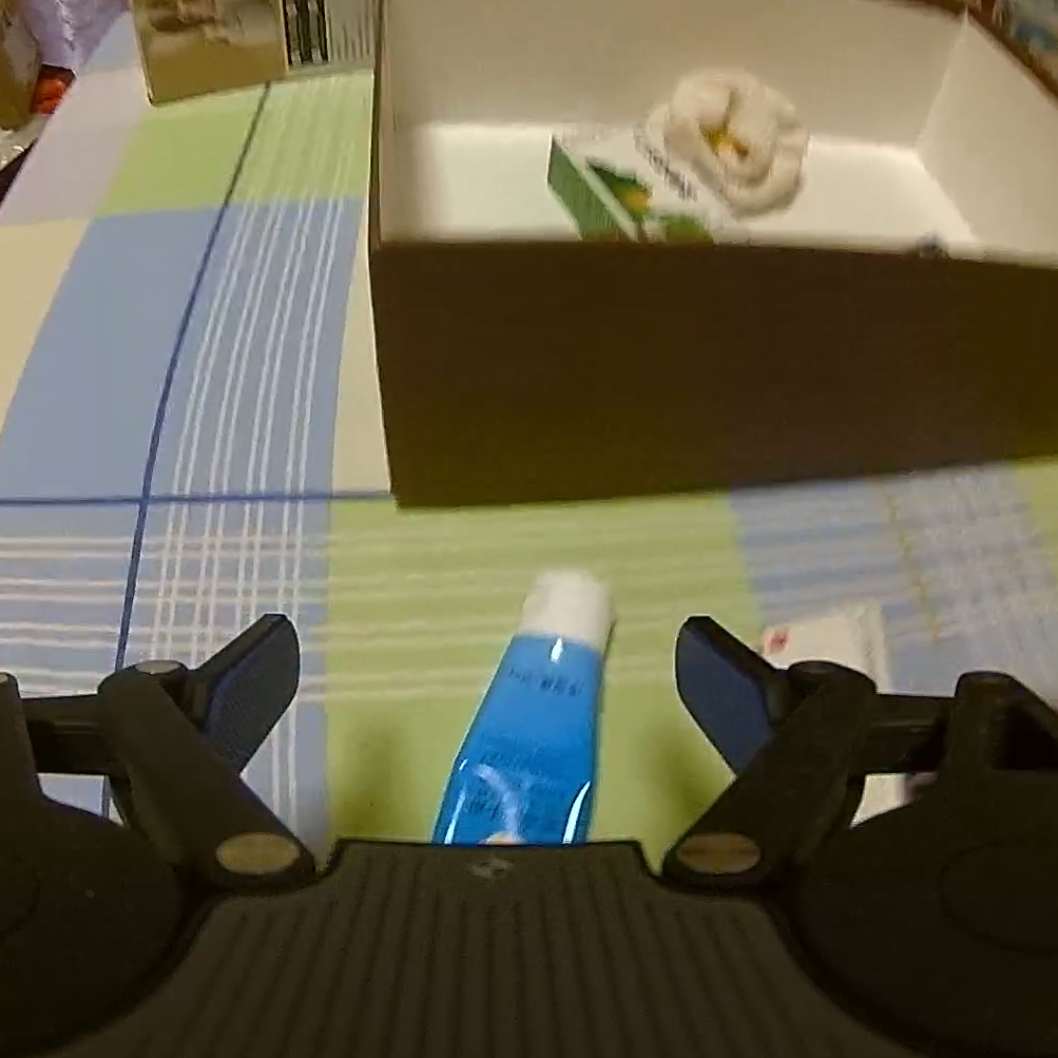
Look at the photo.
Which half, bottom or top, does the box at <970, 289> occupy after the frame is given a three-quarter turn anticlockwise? bottom
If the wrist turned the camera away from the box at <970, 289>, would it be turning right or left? left
